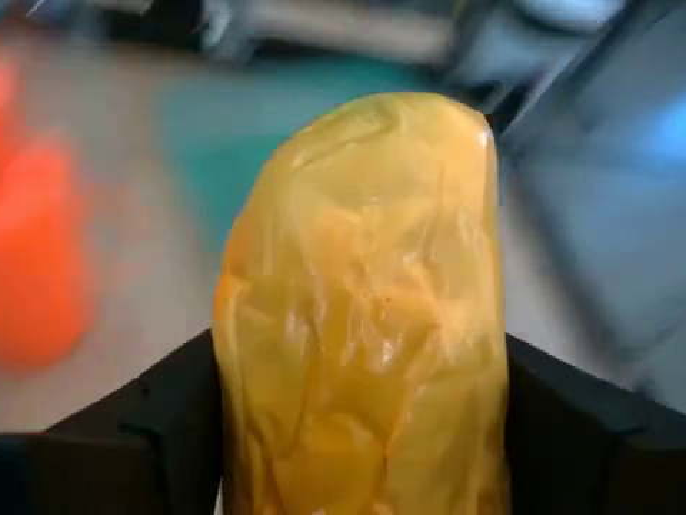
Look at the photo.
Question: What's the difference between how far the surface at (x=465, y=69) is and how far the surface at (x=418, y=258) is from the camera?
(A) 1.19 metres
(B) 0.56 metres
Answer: (B) 0.56 metres

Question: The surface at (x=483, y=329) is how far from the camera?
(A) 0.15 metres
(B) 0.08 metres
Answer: (B) 0.08 metres

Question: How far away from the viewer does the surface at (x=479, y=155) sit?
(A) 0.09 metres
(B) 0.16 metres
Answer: (A) 0.09 metres

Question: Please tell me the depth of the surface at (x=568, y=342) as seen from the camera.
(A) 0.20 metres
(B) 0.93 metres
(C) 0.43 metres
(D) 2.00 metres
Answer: (C) 0.43 metres

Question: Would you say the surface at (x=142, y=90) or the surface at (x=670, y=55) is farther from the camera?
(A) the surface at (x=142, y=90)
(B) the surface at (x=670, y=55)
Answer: (B) the surface at (x=670, y=55)

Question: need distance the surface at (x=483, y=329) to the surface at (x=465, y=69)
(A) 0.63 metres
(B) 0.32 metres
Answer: (A) 0.63 metres

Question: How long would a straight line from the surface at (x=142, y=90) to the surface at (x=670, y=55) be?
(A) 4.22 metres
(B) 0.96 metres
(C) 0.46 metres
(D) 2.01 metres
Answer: (A) 4.22 metres

